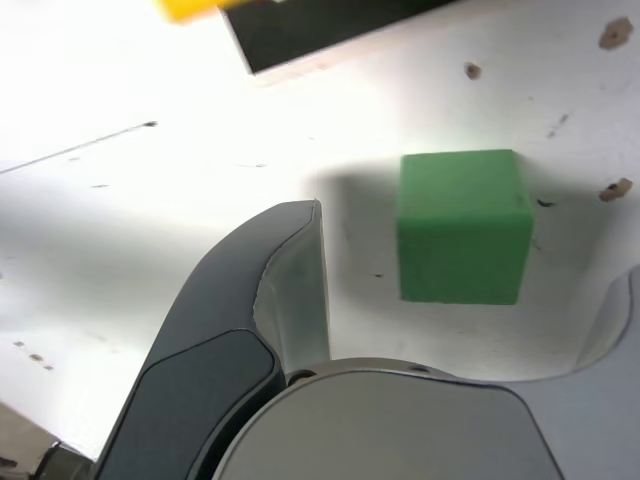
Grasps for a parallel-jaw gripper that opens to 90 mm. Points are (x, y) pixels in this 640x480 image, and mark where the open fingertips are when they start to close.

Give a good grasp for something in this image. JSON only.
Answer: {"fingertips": [[371, 212], [545, 209]]}

